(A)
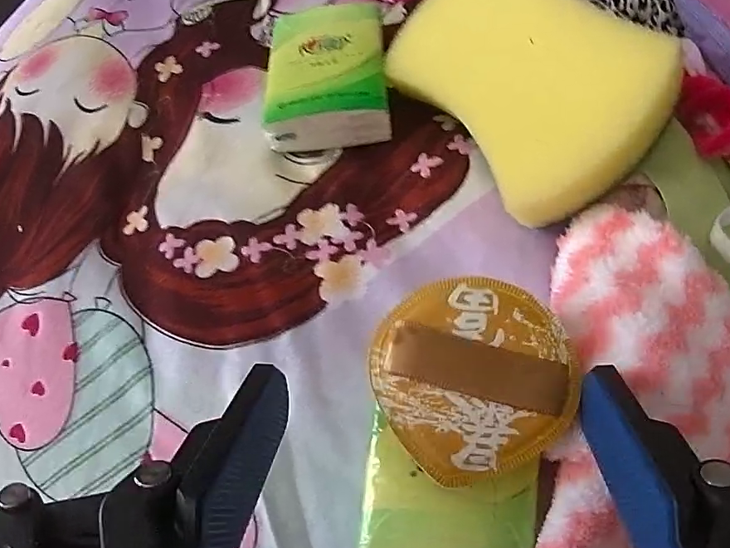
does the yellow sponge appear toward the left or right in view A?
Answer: right
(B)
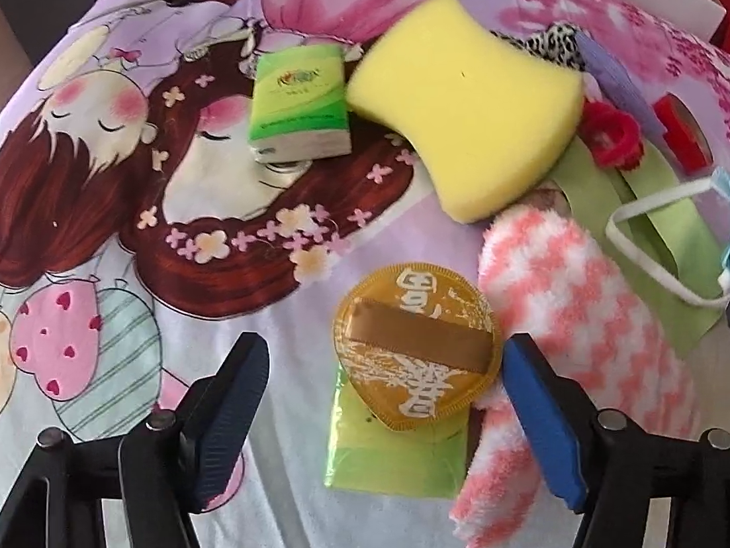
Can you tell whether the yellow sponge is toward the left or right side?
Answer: right
